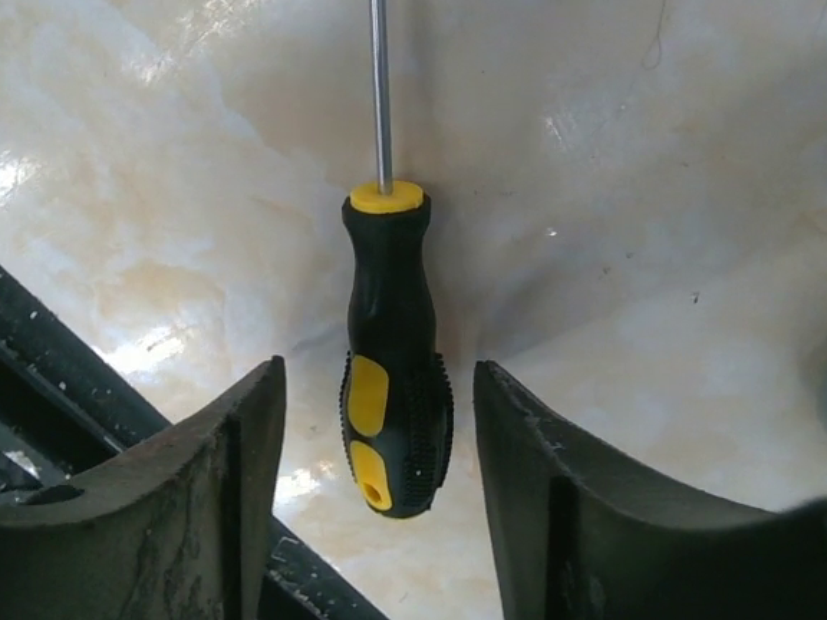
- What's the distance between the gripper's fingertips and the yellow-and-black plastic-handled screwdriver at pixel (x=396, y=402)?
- 15 millimeters
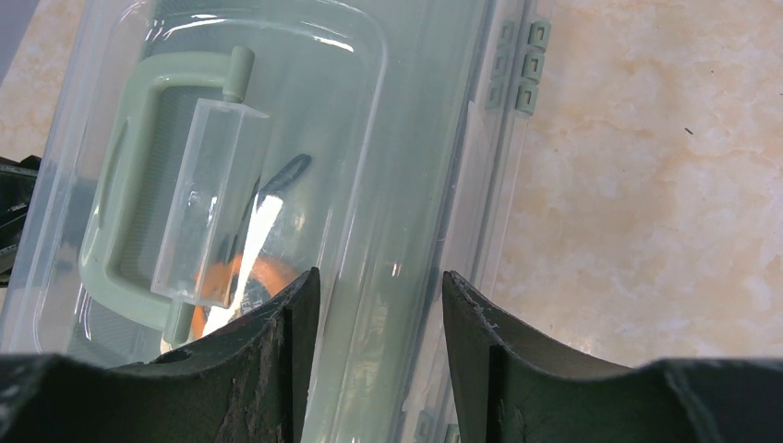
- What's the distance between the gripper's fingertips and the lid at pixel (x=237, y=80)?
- 97 millimeters
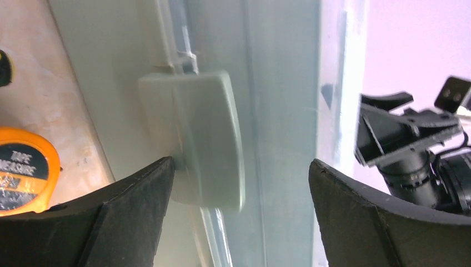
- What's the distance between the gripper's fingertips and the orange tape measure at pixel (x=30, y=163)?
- 135 millimeters
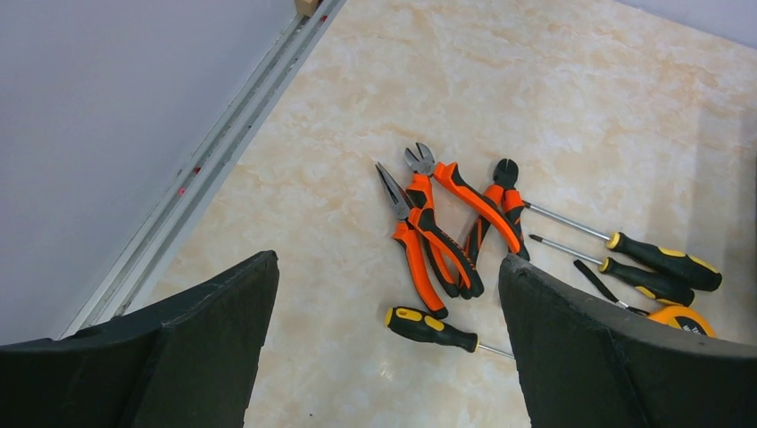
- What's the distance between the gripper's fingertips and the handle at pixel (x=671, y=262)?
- 349 millimeters
